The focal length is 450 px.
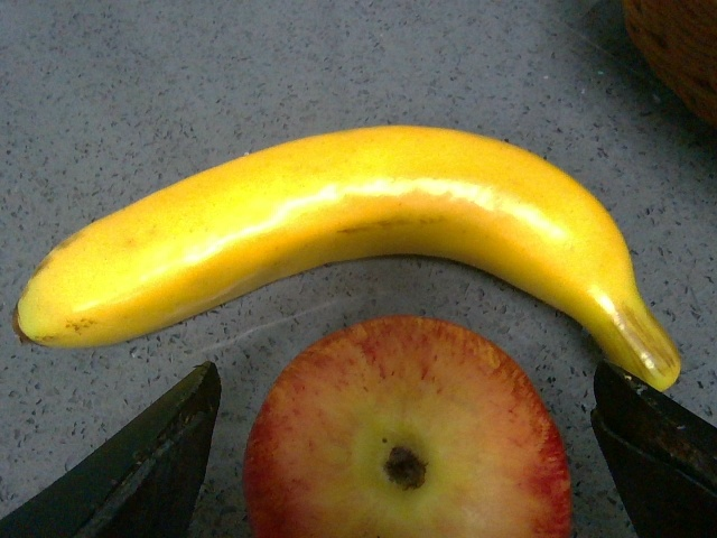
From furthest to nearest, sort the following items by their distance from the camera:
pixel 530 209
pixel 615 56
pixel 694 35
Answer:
pixel 615 56 → pixel 694 35 → pixel 530 209

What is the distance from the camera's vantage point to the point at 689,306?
15.1cm

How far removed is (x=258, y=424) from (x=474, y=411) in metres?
0.044

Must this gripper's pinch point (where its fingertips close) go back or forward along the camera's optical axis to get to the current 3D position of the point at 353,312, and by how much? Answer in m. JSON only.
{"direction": "forward", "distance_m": 0.055}

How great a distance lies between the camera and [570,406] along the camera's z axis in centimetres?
14.0

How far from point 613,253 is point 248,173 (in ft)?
0.362

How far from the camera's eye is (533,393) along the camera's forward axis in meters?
0.094

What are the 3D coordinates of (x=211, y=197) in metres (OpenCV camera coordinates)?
(-0.044, -0.023, 0.133)

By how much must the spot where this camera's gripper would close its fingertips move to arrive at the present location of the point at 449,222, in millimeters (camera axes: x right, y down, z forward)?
(18, -37, 32)

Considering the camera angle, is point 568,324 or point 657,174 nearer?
point 568,324

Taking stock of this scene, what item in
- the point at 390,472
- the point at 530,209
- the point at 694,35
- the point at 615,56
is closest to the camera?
the point at 390,472

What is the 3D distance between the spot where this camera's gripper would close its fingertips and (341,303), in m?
0.059

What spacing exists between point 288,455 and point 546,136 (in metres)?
0.162

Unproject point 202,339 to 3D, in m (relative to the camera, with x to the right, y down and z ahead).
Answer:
(-0.054, 0.022, 0.154)

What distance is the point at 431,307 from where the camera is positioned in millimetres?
155

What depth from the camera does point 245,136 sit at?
190mm

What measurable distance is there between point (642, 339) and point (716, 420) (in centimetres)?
4.3

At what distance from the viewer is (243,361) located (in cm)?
15.1

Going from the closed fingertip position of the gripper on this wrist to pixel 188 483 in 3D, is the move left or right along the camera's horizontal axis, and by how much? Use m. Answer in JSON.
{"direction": "left", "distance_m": 0.041}

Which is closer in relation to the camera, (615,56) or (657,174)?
(657,174)

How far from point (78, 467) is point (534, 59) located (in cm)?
22.0

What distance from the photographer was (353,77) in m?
0.200

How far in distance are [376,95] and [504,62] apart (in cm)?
6.1

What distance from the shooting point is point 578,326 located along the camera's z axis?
0.150 m

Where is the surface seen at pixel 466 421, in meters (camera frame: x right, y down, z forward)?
(0.020, 0.027, 0.083)

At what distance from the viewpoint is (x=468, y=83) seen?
0.196 m

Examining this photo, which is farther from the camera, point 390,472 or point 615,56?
point 615,56
